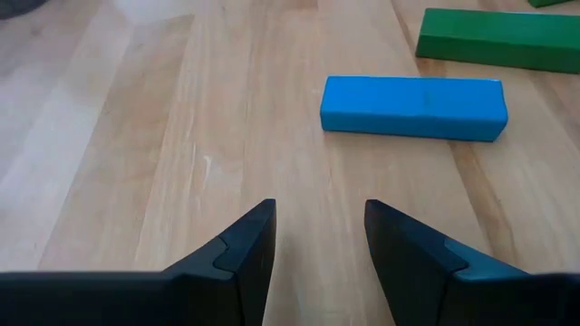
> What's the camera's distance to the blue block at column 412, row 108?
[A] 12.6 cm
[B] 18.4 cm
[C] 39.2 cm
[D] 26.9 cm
[A] 12.6 cm
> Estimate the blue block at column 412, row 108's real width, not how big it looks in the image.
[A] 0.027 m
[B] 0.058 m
[A] 0.027 m
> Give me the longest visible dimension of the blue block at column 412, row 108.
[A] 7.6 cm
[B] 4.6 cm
[A] 7.6 cm
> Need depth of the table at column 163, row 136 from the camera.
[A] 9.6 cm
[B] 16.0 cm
[B] 16.0 cm
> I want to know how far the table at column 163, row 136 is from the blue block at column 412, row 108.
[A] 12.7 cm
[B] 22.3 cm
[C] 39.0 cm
[A] 12.7 cm
